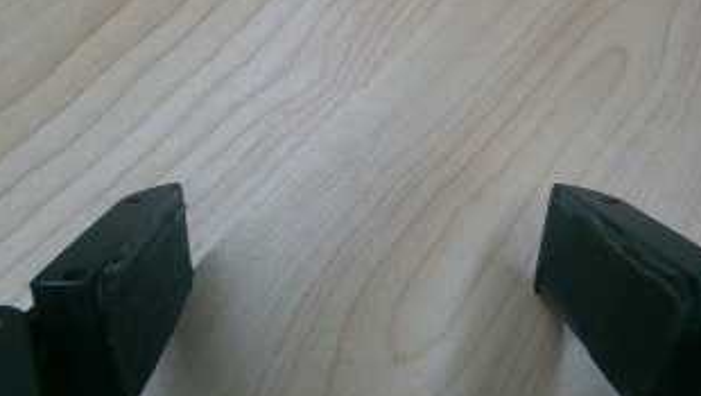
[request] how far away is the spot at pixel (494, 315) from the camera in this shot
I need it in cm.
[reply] 10.4
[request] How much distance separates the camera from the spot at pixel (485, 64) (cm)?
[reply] 13.8
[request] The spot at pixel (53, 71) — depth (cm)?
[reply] 12.8
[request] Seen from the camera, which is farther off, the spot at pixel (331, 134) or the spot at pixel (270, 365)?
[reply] spot at pixel (331, 134)
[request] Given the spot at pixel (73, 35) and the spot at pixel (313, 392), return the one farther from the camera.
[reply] spot at pixel (73, 35)
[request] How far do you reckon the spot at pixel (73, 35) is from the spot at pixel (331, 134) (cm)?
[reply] 7.8
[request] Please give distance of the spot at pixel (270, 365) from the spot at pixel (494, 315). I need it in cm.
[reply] 4.8
